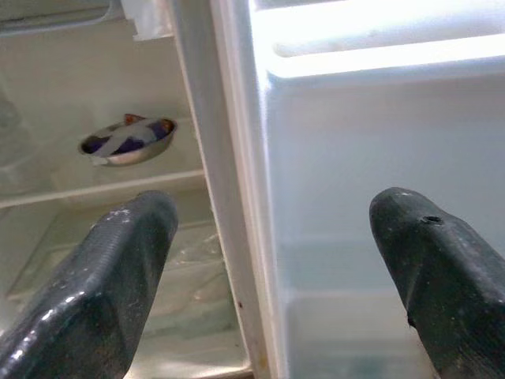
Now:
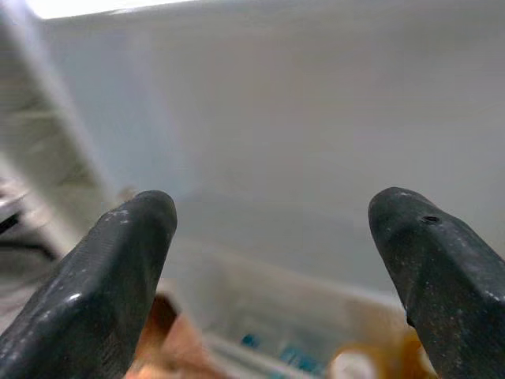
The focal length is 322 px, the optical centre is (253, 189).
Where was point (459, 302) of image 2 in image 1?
on the gripper
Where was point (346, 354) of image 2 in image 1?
hidden
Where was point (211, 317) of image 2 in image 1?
[298, 364]
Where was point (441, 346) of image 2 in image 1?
on the gripper
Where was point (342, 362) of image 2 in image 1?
hidden
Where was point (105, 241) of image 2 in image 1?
on the gripper
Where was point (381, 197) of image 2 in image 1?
on the gripper
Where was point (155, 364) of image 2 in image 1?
out of view
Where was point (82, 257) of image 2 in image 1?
on the gripper
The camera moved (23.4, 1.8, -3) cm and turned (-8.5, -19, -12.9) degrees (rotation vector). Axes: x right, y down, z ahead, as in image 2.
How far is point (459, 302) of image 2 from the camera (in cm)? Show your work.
Match in image 1: it moves with the camera, so can't triangulate
Depth ≈ 6.3 cm
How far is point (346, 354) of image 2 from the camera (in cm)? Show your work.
Match in image 1: hidden, so can't triangulate
Depth ≈ 33.7 cm
